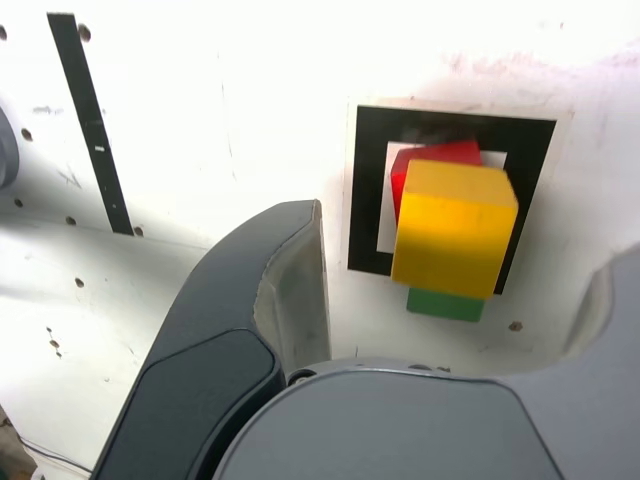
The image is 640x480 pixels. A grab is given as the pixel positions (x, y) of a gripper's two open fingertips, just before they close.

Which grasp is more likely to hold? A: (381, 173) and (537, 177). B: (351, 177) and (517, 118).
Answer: A

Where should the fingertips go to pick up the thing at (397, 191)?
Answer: [[378, 205], [524, 224]]

